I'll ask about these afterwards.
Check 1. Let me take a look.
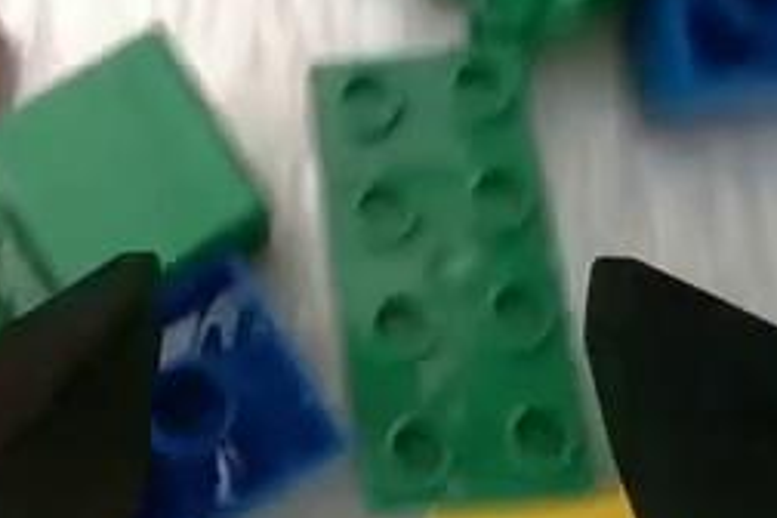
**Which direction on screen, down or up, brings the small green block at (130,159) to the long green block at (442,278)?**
down

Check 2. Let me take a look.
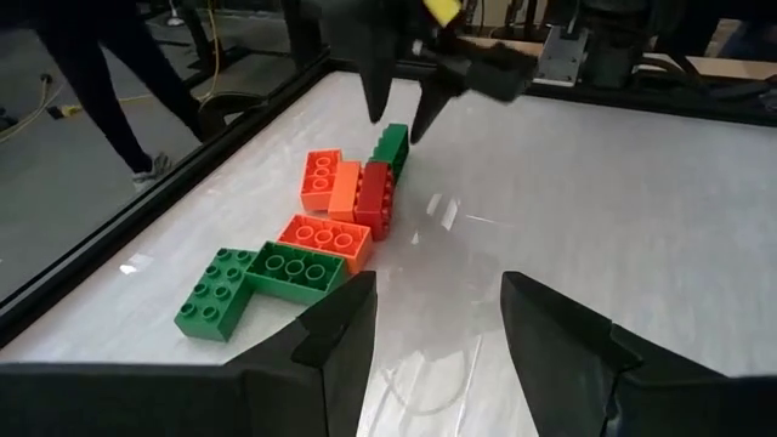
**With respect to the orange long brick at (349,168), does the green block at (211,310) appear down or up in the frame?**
down

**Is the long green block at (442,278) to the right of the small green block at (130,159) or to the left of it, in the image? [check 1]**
right

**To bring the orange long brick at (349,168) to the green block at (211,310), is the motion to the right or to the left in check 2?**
left

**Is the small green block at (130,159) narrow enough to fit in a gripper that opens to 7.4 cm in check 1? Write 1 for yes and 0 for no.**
1

